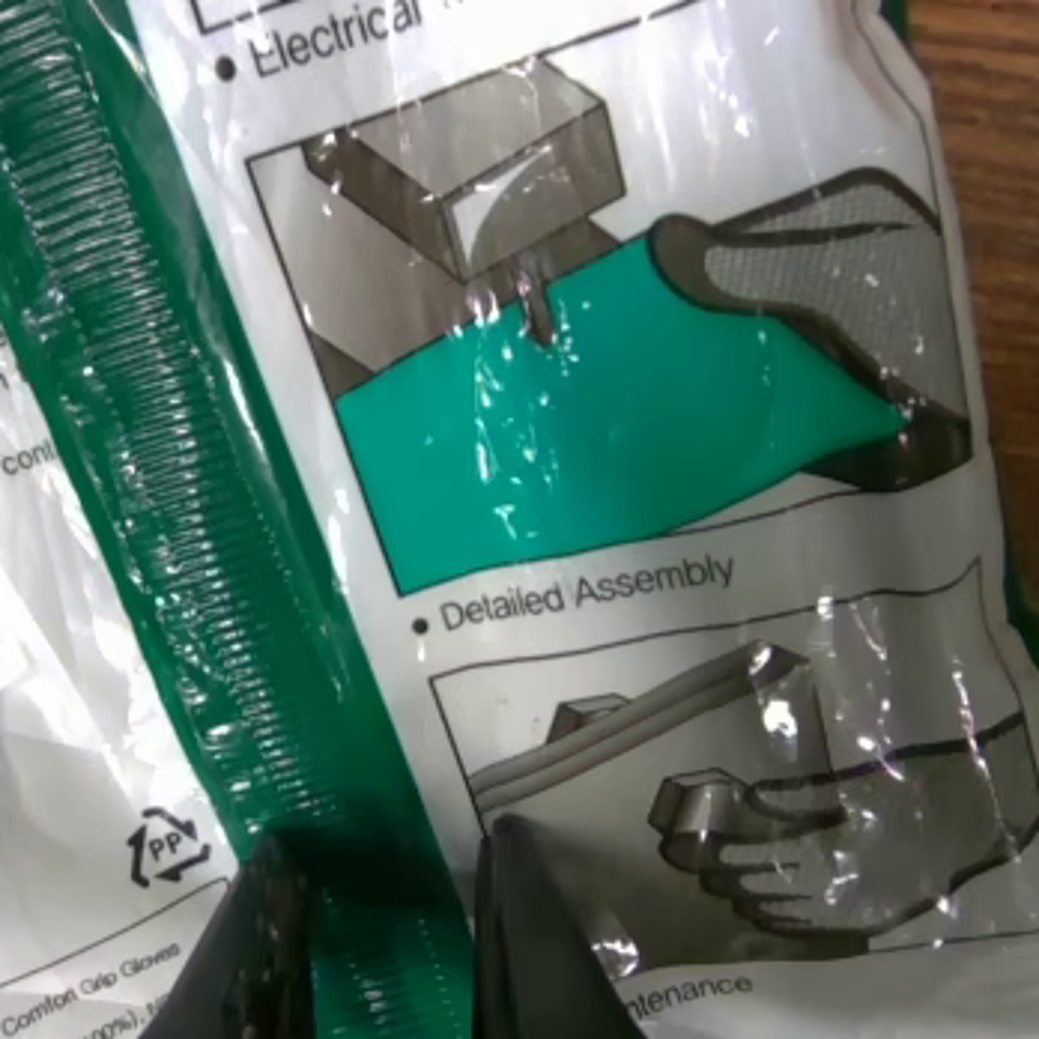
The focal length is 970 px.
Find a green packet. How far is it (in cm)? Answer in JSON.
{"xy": [473, 273], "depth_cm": 7.8}
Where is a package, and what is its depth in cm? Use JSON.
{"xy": [309, 458], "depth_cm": 8.1}
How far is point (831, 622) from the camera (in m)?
0.08
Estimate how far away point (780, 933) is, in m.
0.09
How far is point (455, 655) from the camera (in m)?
0.08
